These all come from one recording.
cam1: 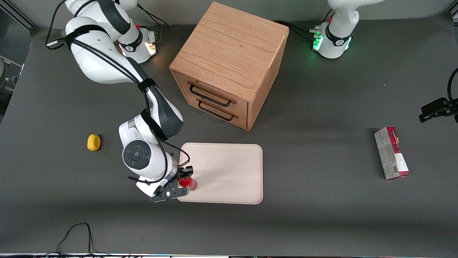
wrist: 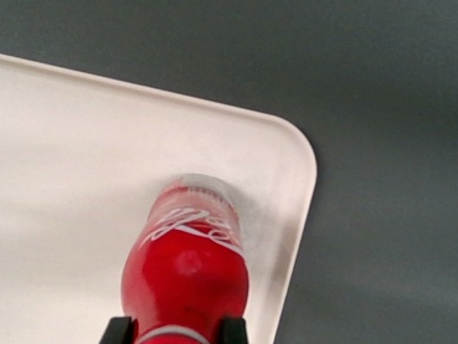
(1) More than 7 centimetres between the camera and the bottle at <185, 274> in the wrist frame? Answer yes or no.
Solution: Yes
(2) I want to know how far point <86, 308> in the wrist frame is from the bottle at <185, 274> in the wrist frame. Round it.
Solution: 19 centimetres
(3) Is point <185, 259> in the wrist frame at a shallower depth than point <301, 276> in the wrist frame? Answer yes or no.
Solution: Yes
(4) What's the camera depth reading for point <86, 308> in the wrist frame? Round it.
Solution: 31 centimetres
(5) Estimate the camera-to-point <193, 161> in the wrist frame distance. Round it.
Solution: 31 centimetres
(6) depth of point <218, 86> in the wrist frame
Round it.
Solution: 30 centimetres
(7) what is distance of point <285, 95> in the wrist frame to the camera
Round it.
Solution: 30 centimetres
